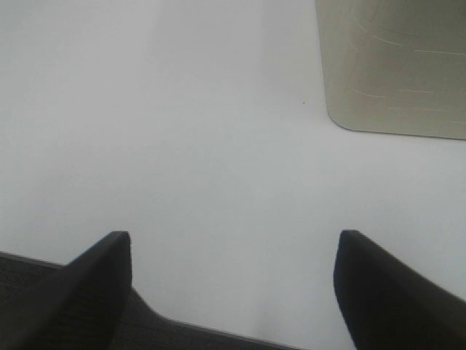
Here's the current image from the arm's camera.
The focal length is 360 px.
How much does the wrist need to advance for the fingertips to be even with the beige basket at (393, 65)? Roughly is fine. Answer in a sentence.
Along the gripper's pointing direction, the beige basket at (393, 65) lies ahead of the fingertips by 23 cm.
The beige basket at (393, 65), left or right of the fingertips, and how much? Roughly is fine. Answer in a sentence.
Measured sideways from the fingers, the position of the beige basket at (393, 65) is 15 cm to the right.
